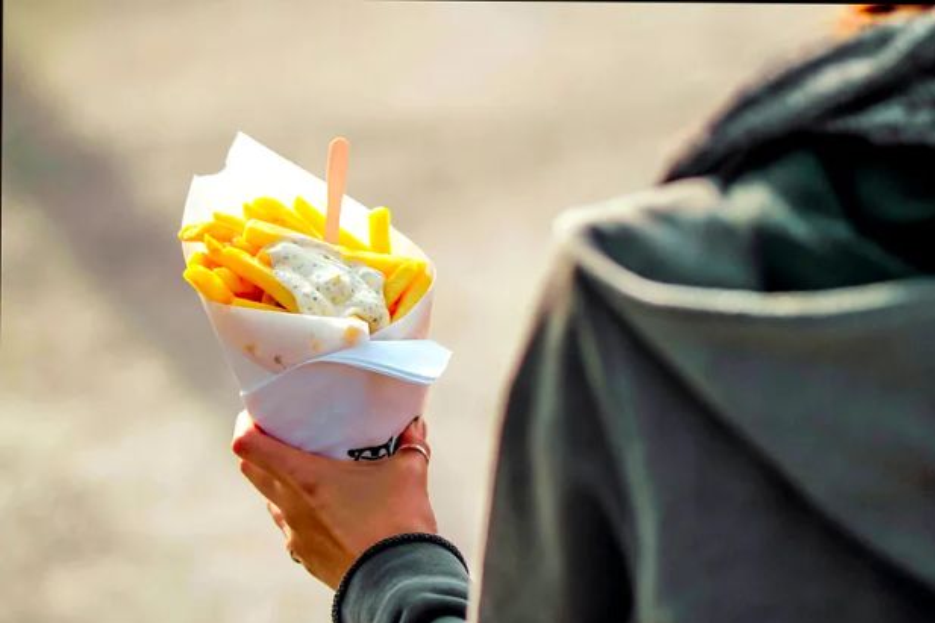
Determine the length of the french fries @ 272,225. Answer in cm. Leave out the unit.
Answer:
12.9
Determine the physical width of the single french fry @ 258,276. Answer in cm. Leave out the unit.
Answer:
1.0
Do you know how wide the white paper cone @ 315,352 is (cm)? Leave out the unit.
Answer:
11.2
